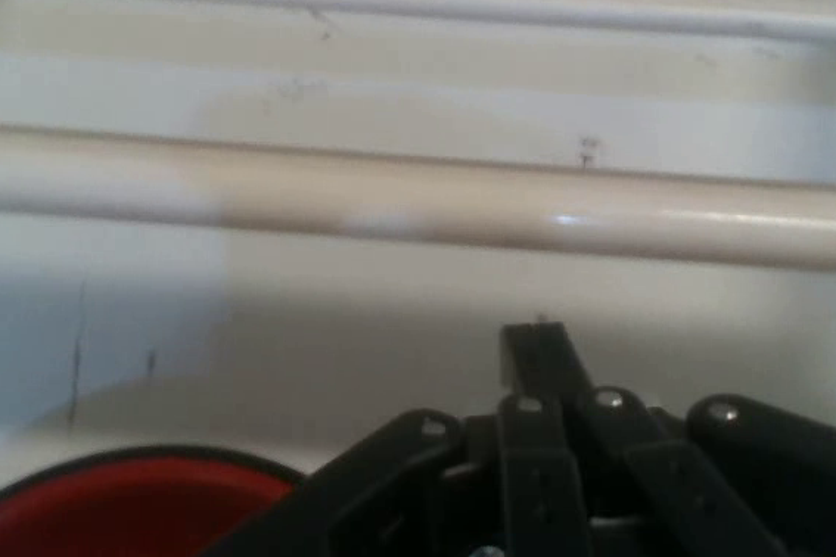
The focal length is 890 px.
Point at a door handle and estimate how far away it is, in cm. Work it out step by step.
Position in the image: (375, 189)
Endpoints: (371, 236), (377, 160)
Size in pixels = √((377 − 371)² + (236 − 160)²) = 76 px
Actual size ≈ 1.5 cm
Depth = focal length × actual size ÷ size in pixels = 890 × 1.5 ÷ 76 = 17.6 cm
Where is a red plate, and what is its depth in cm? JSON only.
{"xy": [111, 522], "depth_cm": 22.5}
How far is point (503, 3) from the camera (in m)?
0.17
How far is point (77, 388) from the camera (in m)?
0.29
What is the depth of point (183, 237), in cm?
31.2
